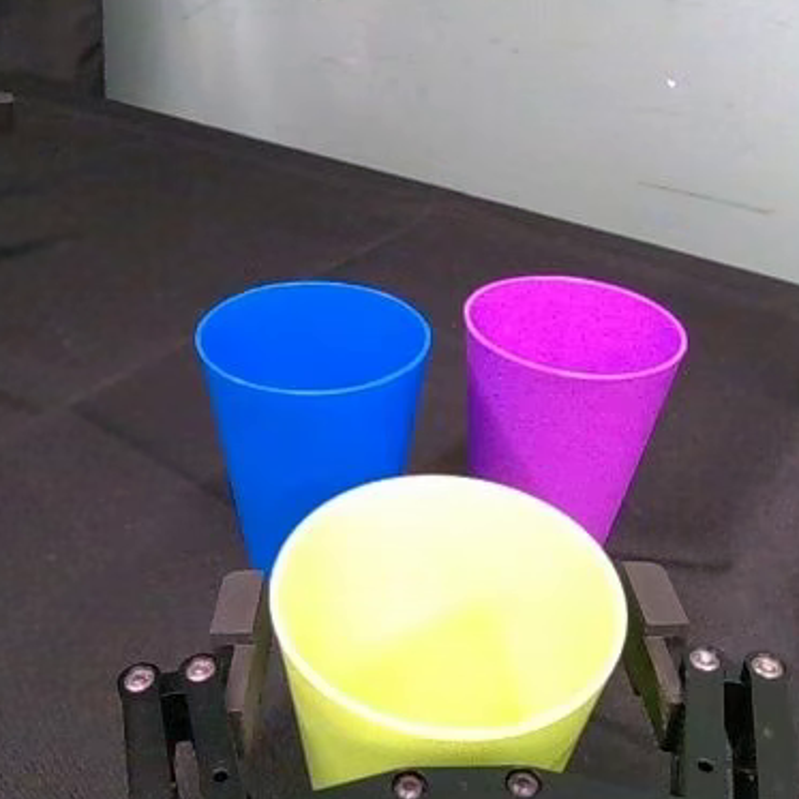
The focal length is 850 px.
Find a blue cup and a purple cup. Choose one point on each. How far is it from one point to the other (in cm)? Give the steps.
Blue cup: at (311, 399), depth ≈ 20.4 cm
Purple cup: at (575, 399), depth ≈ 21.9 cm
Offset in the image plane ≈ 6.7 cm
Depth offset = 21.9 - 20.4 = 1.5 cm
Total distance = √(offset in the image plane² + depth offset²) = √(6.7² + 1.5²) = 6.9 cm
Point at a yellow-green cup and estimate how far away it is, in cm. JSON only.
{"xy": [435, 592], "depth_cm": 19.0}
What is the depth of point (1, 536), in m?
0.275
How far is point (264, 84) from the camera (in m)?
0.995
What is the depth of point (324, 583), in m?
0.177
